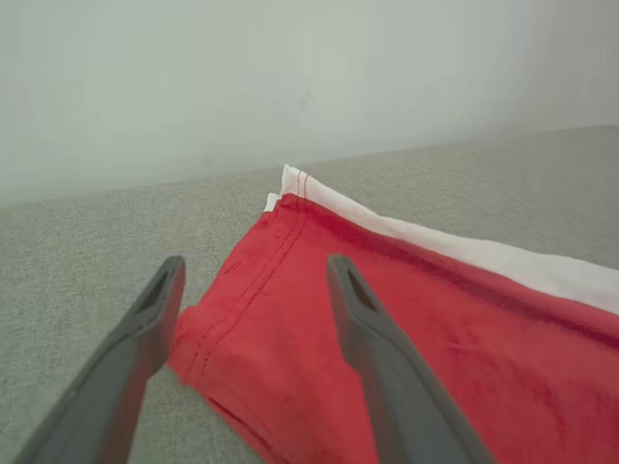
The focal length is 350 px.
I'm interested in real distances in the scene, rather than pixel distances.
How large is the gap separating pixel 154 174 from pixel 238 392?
13.74 inches

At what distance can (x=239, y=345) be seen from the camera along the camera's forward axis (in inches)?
5.67

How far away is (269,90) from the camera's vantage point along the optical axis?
0.41 metres

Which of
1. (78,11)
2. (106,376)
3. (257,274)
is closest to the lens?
(106,376)

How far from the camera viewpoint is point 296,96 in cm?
42.7

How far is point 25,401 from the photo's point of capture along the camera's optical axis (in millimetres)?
121

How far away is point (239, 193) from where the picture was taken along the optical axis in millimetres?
274

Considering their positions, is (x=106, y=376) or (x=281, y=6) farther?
(x=281, y=6)

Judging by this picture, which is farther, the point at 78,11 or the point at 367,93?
the point at 367,93

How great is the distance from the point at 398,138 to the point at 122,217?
0.41m

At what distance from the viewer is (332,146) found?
0.49 metres

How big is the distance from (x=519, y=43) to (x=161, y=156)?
0.48 meters

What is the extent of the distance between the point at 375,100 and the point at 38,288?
433mm

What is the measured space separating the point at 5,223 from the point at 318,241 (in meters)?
0.21

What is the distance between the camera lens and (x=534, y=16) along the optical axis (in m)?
0.49

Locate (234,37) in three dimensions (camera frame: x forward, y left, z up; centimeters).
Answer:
(36.1, 7.7, 19.9)

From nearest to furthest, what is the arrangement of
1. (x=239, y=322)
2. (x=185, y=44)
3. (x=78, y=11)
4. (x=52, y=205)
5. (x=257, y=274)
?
(x=239, y=322) < (x=257, y=274) < (x=52, y=205) < (x=78, y=11) < (x=185, y=44)

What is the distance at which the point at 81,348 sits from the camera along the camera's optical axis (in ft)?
0.47

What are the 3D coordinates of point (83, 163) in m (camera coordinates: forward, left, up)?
(0.364, 0.254, 0.080)

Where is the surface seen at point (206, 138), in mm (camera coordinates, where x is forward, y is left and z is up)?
(411, 122, 112)

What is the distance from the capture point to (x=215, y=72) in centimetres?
37.2

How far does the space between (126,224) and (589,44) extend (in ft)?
2.20

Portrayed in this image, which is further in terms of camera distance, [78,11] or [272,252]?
[78,11]
